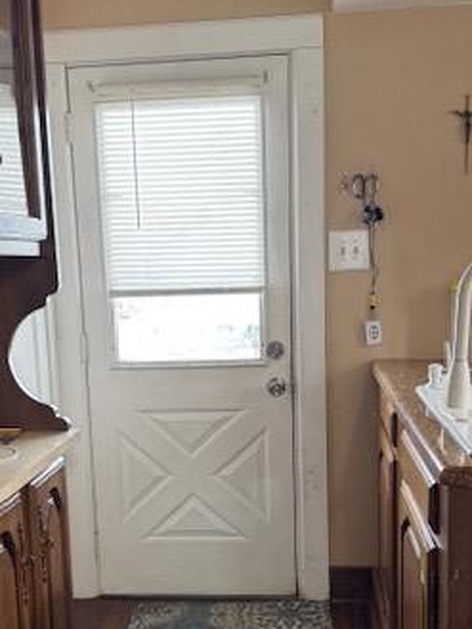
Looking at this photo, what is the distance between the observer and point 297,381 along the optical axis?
10.8 ft

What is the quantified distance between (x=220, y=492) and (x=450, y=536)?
1777mm

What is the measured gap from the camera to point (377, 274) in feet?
10.7

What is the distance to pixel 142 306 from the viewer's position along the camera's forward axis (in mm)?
3329

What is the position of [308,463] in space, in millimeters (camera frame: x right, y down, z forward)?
(282, 580, 3308)

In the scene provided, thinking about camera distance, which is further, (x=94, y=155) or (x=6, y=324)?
(x=94, y=155)

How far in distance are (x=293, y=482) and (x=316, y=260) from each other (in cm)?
86

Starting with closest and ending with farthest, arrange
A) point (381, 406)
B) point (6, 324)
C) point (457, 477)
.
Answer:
point (457, 477), point (6, 324), point (381, 406)

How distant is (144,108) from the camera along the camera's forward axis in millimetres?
3276

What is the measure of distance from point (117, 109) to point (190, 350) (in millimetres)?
934

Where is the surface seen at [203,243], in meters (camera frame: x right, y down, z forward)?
(-0.12, -0.26, 3.28)

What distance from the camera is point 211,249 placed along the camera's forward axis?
10.8ft

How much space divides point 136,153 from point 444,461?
1.99m

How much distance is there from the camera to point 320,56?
3226mm

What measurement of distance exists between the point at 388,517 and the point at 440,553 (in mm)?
998

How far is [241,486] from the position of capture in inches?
132

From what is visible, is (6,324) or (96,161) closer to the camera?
(6,324)

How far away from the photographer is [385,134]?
324 centimetres

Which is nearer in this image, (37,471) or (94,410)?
(37,471)

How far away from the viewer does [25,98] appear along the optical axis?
7.26 ft

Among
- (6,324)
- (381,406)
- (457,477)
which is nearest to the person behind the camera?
(457,477)

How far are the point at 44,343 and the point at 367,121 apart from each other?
1450mm

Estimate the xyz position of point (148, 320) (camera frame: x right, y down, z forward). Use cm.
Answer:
(-34, 3, 333)
